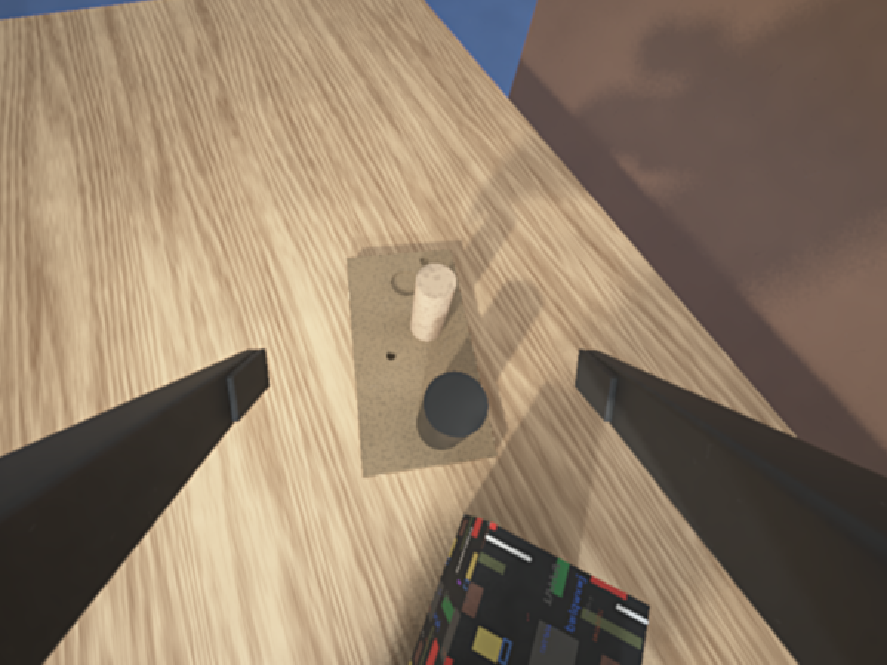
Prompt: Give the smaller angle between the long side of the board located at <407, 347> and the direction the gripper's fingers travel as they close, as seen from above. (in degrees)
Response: 81

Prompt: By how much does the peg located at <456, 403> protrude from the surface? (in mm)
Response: 60

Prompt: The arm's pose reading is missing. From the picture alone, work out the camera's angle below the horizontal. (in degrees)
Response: 66

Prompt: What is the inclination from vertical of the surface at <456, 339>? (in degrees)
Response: 90

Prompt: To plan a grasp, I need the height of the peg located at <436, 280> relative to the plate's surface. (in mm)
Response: 64

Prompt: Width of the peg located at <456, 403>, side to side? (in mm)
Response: 32

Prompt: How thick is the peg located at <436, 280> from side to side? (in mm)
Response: 23

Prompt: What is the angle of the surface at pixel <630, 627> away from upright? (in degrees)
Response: 90

